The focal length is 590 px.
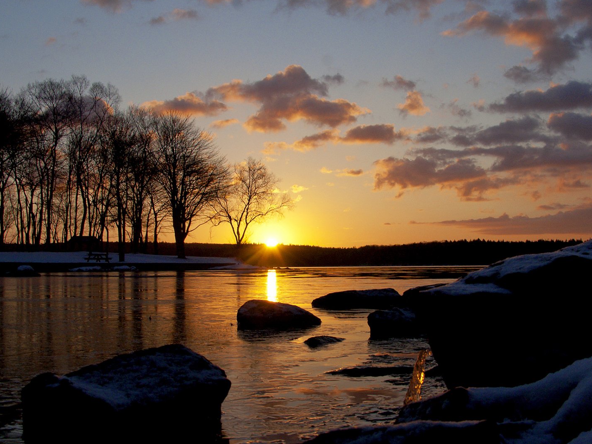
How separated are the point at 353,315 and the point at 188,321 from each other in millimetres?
3339

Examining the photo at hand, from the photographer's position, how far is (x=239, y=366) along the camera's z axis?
638 cm

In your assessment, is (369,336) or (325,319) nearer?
(369,336)

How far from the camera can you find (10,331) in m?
8.96

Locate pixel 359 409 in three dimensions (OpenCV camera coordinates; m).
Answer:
(0.49, 1.46, 4.55)

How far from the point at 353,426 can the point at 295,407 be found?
767 mm

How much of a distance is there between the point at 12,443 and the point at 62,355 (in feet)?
10.5

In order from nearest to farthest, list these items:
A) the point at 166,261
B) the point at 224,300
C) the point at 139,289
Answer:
the point at 224,300 < the point at 139,289 < the point at 166,261

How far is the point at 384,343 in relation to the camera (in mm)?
8143

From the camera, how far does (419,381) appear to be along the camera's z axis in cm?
548

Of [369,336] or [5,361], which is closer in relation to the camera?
[5,361]

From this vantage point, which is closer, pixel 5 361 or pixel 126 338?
pixel 5 361

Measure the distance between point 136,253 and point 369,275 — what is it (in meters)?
26.8

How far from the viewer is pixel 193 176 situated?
47.1 metres

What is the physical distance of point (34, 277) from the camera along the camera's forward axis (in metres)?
28.3

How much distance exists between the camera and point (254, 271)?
40.8 meters

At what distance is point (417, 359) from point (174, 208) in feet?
139

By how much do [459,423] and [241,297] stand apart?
1407cm

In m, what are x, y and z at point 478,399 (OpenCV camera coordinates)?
(1.03, 1.00, 3.28)

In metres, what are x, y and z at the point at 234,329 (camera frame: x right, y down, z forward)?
(-1.00, 1.74, 9.52)

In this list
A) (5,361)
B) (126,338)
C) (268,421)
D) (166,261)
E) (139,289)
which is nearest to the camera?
(268,421)

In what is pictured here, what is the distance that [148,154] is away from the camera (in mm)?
45849

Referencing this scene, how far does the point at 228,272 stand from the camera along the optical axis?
126 feet
